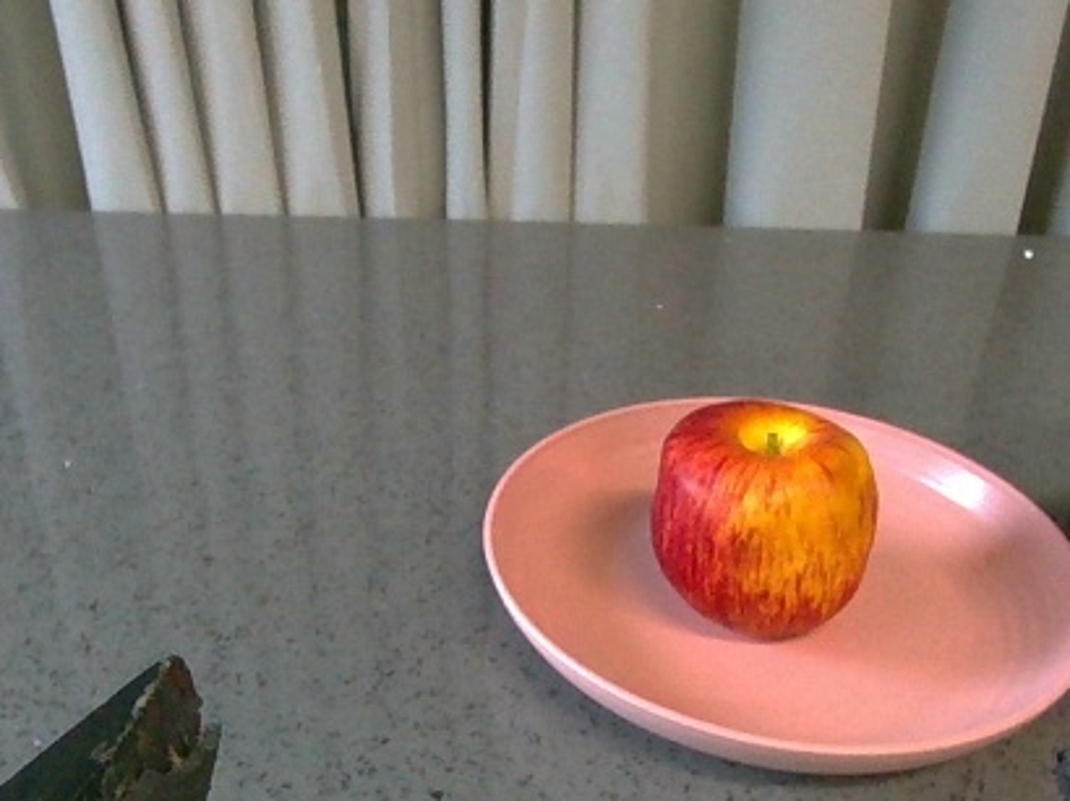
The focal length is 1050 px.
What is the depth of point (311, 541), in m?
0.382
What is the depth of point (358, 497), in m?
0.410
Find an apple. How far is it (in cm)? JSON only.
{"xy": [765, 502], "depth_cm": 29.5}
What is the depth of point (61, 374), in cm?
50.3
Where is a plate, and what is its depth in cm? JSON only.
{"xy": [961, 635], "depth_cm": 32.8}
